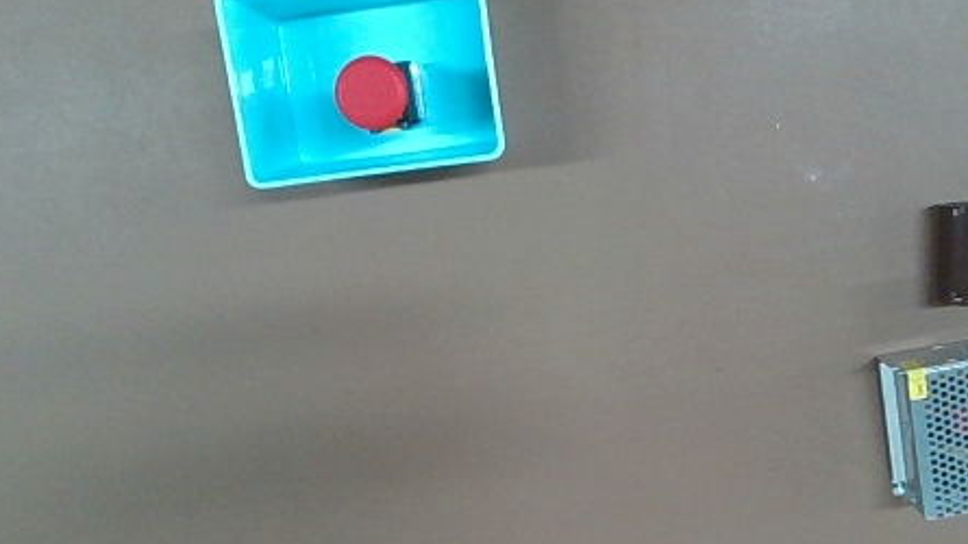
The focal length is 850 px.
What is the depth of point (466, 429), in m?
0.555
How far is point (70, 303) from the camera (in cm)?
54.6
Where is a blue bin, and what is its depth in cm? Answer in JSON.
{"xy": [368, 162], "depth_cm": 50.2}
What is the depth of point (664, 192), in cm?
52.4
